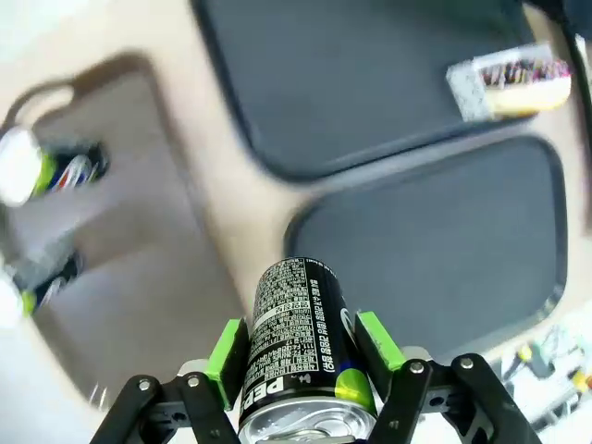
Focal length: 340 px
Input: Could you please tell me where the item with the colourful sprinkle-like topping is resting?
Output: It is resting on one of the dark trays, near the tray's edge.
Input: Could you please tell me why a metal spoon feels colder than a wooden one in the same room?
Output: Metal conducts heat away from your hand faster than wood does, so it feels colder even at the same temperature.
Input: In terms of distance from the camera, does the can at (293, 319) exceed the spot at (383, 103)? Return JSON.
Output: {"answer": false}
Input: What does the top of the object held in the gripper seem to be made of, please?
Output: It seems to be made of shiny, silver-coloured metal.
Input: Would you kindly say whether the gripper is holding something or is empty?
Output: The gripper is holding something between its two fingers.
